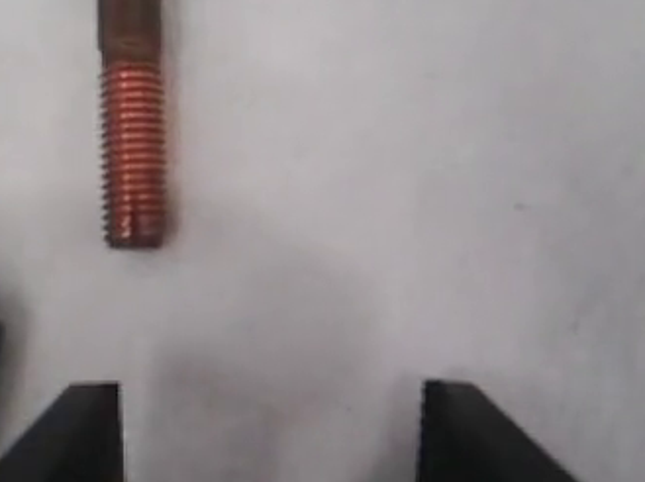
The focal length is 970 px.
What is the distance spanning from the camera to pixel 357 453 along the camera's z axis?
0.429ft

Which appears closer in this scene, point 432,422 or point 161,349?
point 432,422

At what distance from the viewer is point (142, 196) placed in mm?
135

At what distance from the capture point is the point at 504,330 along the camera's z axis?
128 mm

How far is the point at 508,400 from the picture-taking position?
5.01 inches

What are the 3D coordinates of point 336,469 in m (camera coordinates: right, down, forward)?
(0.002, 0.030, 0.131)

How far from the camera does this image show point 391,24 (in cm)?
13.6

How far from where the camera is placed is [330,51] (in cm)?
13.8

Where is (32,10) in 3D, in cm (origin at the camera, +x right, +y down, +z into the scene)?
(-4.6, -3.6, 14.9)

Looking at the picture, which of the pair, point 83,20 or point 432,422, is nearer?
point 432,422

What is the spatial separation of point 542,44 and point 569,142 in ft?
0.05

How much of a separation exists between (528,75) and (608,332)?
3.5 centimetres

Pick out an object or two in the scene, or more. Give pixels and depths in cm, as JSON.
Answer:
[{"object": "bolt", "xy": [132, 2], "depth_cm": 13.6}]

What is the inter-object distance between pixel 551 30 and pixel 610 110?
0.01 m

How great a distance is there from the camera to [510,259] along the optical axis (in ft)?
0.42

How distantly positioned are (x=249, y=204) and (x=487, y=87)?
0.120 feet

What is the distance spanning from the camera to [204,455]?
0.14 meters
